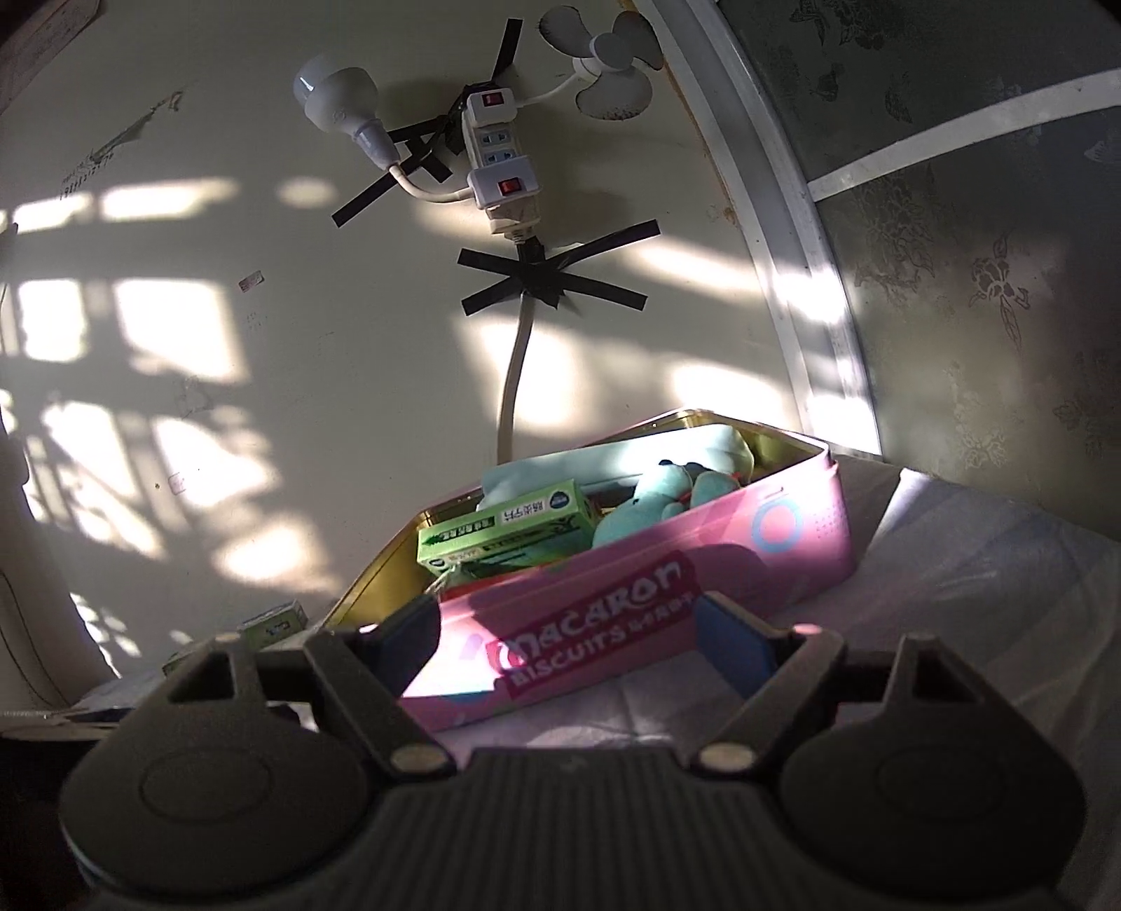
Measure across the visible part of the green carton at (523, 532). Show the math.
Real size ≈ 13.3 cm
Opposite edges: (424, 566), (596, 508)
Size in pixels = sqrt((596 - 424)^2 + (566 - 508)^2) = 182 px
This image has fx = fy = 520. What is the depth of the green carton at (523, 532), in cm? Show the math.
Distance = focal length * real size / size in pixels = 520 * 13.3 / 182 = 38.0 cm
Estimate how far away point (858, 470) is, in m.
0.374
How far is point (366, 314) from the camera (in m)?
0.522
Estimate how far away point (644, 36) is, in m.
0.359
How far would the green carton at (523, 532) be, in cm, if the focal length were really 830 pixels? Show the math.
Distance = focal length * real size / size in pixels = 830 * 13.3 / 182 = 60.7 cm
